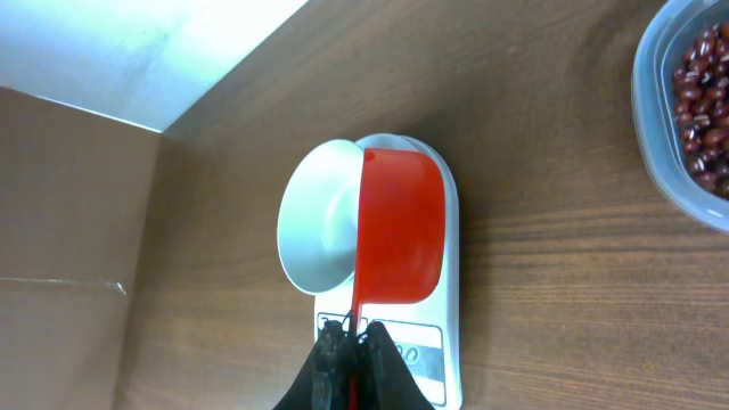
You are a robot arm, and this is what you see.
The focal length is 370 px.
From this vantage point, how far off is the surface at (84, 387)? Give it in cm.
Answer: 80.1 cm
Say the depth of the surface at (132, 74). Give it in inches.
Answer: 29.7 in
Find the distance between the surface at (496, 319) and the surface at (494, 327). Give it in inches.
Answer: 0.2 in
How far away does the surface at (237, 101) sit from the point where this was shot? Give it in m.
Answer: 0.669 m
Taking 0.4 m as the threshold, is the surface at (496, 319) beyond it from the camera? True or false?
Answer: false
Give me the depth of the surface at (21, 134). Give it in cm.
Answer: 81.0 cm
